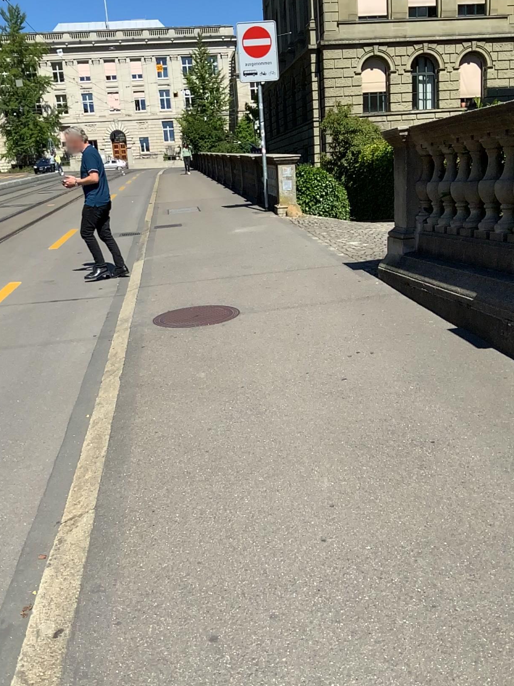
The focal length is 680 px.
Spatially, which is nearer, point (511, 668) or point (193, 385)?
point (511, 668)

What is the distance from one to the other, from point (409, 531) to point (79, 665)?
1170 mm

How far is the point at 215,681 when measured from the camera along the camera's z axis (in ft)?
5.86

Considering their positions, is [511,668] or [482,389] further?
[482,389]

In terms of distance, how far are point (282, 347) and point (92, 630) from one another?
2.68 m

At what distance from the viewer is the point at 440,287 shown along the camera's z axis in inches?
193

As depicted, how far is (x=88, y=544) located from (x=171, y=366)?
193 centimetres

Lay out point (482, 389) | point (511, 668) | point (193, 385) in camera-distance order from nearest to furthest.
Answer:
point (511, 668) → point (482, 389) → point (193, 385)

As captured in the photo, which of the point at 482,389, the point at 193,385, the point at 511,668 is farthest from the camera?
the point at 193,385

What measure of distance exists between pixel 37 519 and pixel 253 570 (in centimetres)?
108

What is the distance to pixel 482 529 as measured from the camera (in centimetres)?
235

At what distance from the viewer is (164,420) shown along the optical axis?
3.55 metres

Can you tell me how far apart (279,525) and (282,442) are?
70 cm

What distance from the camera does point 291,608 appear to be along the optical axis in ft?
6.69

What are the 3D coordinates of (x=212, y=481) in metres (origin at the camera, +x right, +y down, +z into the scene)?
(-0.19, 0.59, 2.87)

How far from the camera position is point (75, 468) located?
3.15 metres

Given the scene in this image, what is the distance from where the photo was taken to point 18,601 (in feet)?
7.64

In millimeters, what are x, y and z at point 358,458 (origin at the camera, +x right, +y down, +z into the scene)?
(445, 508, 2942)

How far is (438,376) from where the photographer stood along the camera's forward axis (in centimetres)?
380

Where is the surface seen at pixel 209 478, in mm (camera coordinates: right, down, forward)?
(-205, 580, 2895)

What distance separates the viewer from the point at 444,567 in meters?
2.16

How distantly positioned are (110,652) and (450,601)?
101 centimetres
